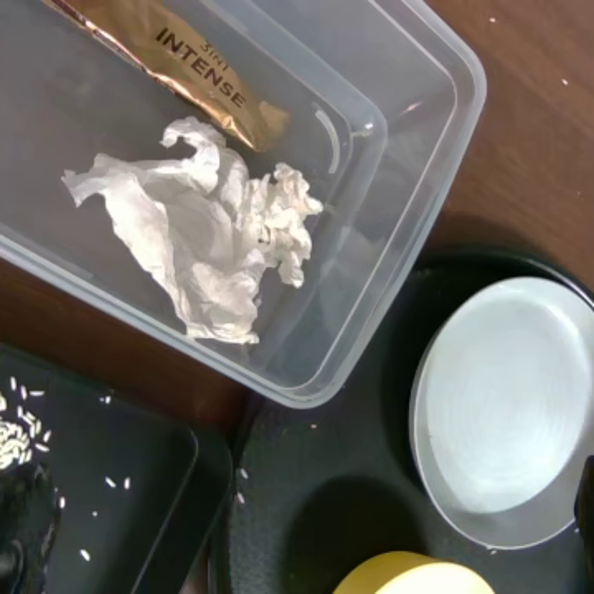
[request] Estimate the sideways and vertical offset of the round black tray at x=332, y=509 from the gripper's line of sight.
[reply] right by 7 millimetres, then down by 191 millimetres
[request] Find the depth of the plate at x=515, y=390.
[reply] 389 millimetres
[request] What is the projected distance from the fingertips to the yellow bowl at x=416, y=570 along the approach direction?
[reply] 132 millimetres
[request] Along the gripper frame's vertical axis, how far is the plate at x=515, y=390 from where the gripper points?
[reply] down by 159 millimetres
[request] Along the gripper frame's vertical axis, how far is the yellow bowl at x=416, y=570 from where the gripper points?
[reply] down by 198 millimetres
